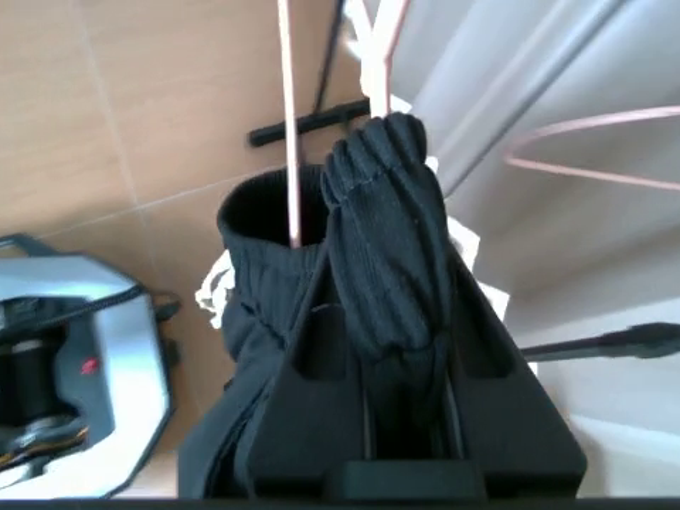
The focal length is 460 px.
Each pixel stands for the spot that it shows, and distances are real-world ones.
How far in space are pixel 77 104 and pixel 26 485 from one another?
36.65 inches

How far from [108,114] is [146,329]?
674 mm

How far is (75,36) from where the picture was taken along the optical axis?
128.1 cm

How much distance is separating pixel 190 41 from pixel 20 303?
84.2 centimetres

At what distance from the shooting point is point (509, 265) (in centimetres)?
116.9

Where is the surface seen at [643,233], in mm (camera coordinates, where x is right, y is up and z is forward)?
(494, 36, 720)

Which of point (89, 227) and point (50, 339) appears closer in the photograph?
point (50, 339)

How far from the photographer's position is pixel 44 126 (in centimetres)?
120.8

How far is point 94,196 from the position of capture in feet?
3.889

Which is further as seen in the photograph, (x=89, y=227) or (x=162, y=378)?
(x=89, y=227)

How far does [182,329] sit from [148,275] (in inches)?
6.45

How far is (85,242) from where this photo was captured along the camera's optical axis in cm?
115.5

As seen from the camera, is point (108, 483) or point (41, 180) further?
point (41, 180)

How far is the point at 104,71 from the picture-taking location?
4.152ft

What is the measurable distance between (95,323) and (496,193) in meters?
0.918

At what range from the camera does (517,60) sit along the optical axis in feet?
2.665

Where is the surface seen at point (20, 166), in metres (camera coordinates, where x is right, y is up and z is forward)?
(-0.817, 0.227, 1.175)

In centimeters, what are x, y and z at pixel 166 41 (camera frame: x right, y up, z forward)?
(-49.3, 60.8, 130.3)

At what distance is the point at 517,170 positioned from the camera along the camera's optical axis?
970 mm

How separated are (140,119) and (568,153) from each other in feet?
3.492

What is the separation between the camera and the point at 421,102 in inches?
46.46
